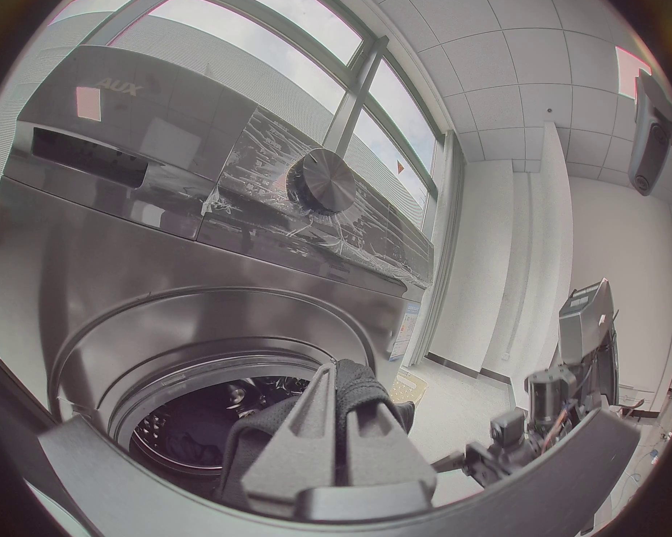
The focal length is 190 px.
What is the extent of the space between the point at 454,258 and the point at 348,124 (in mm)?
1877

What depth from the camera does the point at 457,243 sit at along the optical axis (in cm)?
201.5

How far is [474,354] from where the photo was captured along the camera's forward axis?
1694 millimetres

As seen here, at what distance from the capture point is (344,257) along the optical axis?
18.2 cm

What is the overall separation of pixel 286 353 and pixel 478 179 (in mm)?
2890

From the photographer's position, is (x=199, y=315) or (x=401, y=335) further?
(x=401, y=335)

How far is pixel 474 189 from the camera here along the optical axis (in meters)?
1.97

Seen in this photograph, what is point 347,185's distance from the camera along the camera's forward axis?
15.9cm

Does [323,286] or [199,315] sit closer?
[199,315]

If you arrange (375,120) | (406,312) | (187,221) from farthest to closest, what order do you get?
(375,120), (406,312), (187,221)

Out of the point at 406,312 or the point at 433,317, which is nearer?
the point at 406,312

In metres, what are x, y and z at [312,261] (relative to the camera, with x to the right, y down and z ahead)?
(-0.020, -0.006, 0.162)

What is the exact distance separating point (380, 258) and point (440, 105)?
8.028 feet

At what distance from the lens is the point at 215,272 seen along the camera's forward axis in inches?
4.63

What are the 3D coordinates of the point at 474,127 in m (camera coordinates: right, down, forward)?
(1.666, -1.693, 1.604)

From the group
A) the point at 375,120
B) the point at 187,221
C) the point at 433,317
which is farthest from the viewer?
the point at 433,317

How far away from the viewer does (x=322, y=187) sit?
14.1 cm

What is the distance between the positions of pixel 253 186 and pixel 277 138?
4.7 cm

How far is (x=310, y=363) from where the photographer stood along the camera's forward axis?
0.20m

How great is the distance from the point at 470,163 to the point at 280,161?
2998 millimetres

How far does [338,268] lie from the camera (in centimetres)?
18.1

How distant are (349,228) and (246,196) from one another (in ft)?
0.32

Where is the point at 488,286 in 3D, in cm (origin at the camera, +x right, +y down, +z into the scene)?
(167.6, 19.9, 173.3)
